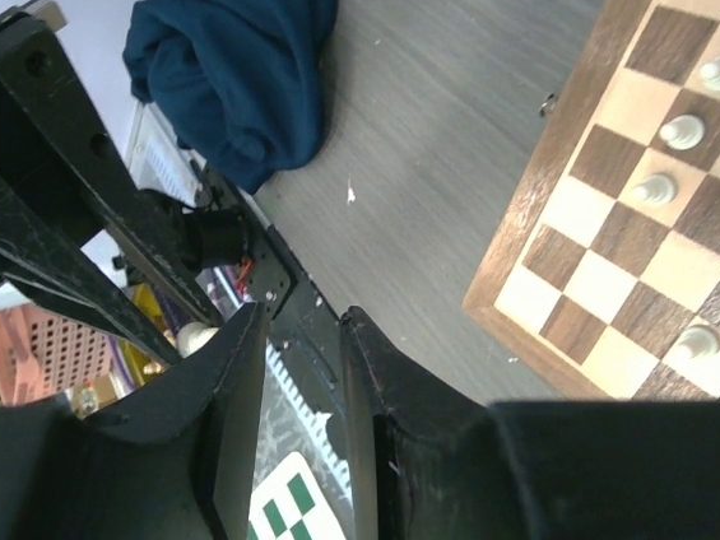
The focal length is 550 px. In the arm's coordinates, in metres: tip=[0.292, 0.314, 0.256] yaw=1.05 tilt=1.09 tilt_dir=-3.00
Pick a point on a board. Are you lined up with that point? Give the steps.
Board: at (630, 269)
Where the gripper would land if lowered straight down: (616, 249)
Error right in the image ≈ 0.007 m
Error up in the image ≈ -0.011 m
Image right, in the arm's axes = (cos(yaw), sin(yaw)) = (cos(1.05), sin(1.05)) = (0.498, 0.867)
Image up, in the arm's axes = (-sin(yaw), cos(yaw)) = (-0.867, 0.498)
Move = error right × image right + error up × image up = 0.007 × (0.498, 0.867) + (-0.011) × (-0.867, 0.498) = (0.013, 0.001) m
New position = tip + move = (0.292, 0.314) + (0.013, 0.001) = (0.305, 0.315) m
Distance to move = √(0.013² + 0.001²) = 0.013 m
Lined up (within 0.02 m)? 0.013 < 0.02, so yes
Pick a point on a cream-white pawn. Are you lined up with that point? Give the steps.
Cream-white pawn: at (656, 190)
Where the gripper would land if lowered straight down: (616, 249)
Error right in the image ≈ 0.020 m
Error up in the image ≈ 0.031 m
Image right, in the arm's axes = (cos(yaw), sin(yaw)) = (cos(1.05), sin(1.05)) = (0.498, 0.867)
Image up, in the arm's axes = (-sin(yaw), cos(yaw)) = (-0.867, 0.498)
Move = error right × image right + error up × image up = 0.020 × (0.498, 0.867) + 0.031 × (-0.867, 0.498) = (-0.017, 0.033) m
New position = tip + move = (0.292, 0.314) + (-0.017, 0.033) = (0.275, 0.347) m
Distance to move = √((-0.017)² + 0.033²) = 0.037 m
Lined up (within 0.02 m)? 0.037 ≥ 0.02, so no
